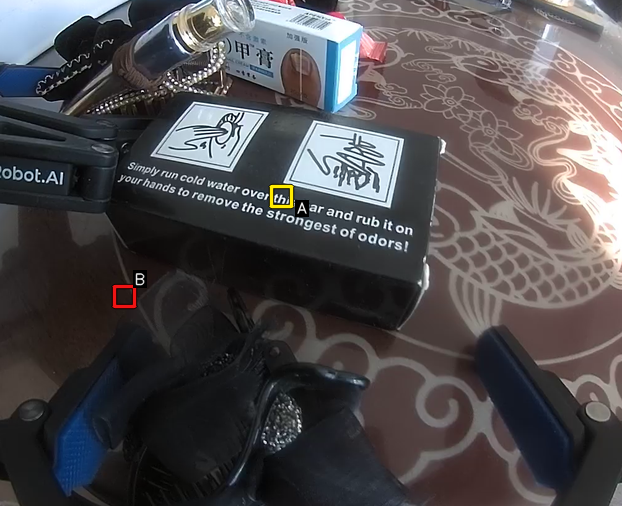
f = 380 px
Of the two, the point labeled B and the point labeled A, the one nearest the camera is the point labeled A.
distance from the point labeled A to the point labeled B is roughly 6.9cm
